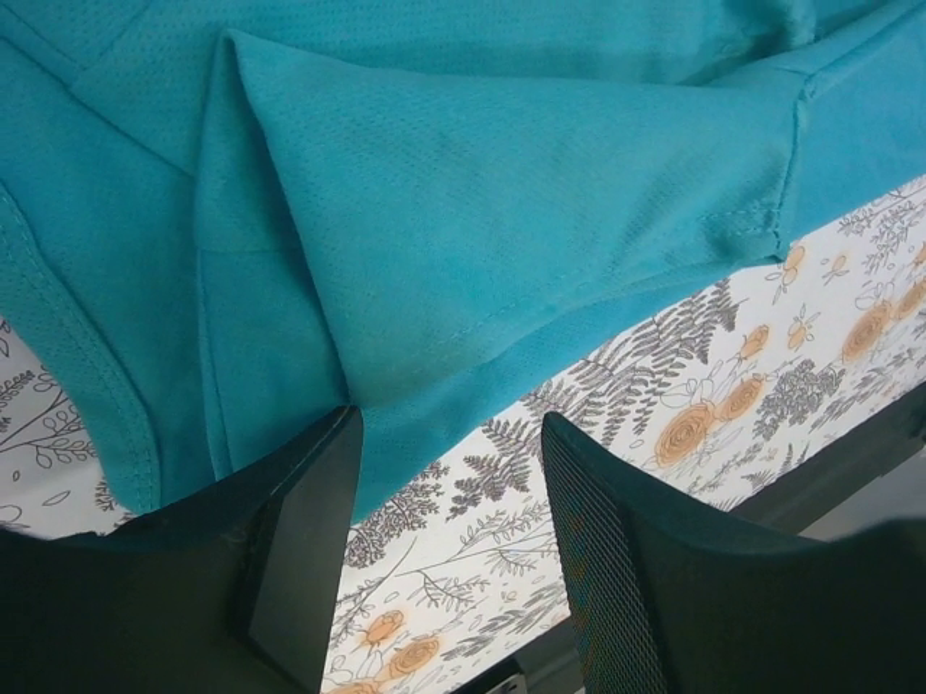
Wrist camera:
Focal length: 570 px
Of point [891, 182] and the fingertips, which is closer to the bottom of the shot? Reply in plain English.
The fingertips are closer to the bottom edge than point [891, 182].

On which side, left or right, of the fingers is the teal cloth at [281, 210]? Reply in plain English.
With the gripper as reference, the teal cloth sits to the left.

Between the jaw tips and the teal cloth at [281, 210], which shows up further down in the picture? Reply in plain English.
The jaw tips are further down in the picture.

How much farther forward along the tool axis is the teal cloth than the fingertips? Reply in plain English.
The gripper's remaining advance to be level with the teal cloth is 0.7 inches.

